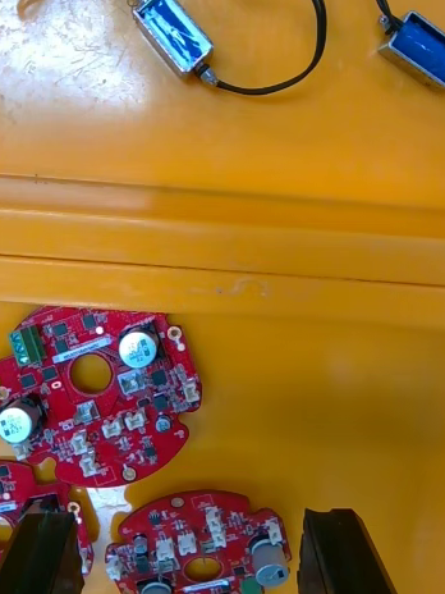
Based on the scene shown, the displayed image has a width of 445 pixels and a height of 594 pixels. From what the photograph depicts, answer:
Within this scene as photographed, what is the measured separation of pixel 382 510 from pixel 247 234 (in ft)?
0.605

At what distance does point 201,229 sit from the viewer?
0.513 ft

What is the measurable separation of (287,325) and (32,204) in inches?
4.90

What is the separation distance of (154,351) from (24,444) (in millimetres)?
82

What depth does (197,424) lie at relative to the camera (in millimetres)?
243

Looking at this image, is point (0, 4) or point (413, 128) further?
point (413, 128)

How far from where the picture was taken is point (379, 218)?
0.192 meters

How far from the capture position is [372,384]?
24.5 centimetres

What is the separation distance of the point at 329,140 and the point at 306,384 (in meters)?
0.112

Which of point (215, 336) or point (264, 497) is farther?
point (264, 497)

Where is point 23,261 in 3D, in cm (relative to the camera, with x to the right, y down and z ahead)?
(-6.3, -1.1, 15.5)

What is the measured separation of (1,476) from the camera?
241 millimetres

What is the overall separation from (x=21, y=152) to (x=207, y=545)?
0.205 m

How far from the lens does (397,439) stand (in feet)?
0.834

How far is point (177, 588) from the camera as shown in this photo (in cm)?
26.4

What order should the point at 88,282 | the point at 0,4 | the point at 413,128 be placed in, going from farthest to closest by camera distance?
the point at 413,128 → the point at 0,4 → the point at 88,282

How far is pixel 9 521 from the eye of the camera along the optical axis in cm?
24.6

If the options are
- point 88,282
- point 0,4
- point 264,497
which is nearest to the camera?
point 88,282

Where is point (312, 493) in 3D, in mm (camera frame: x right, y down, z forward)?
(46, 100, 259)

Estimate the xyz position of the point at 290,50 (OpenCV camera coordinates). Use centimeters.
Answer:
(2.8, -10.0, 20.3)

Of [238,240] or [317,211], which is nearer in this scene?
[238,240]

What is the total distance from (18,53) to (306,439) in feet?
0.706

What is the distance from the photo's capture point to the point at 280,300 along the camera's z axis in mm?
164
